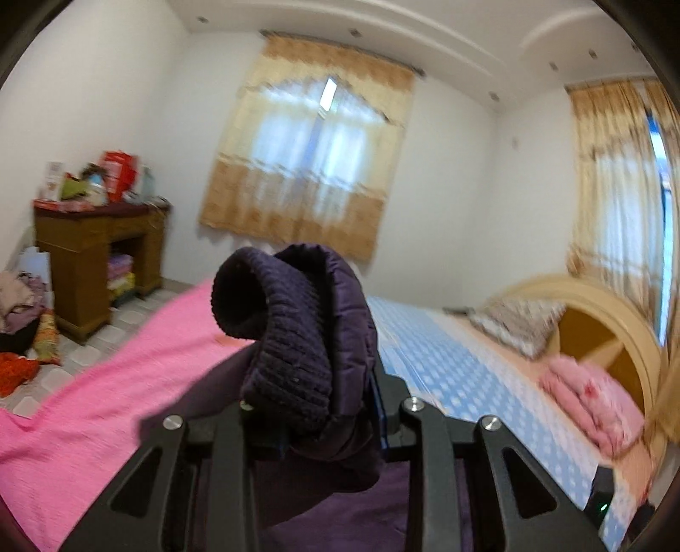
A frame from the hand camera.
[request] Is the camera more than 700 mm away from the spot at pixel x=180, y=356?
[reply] No.
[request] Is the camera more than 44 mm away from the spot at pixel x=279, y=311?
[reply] Yes.
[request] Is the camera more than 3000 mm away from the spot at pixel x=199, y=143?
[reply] No.
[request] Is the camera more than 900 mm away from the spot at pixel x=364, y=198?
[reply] Yes.
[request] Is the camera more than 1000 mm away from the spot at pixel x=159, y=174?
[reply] Yes.
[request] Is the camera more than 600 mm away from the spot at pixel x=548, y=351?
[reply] Yes.
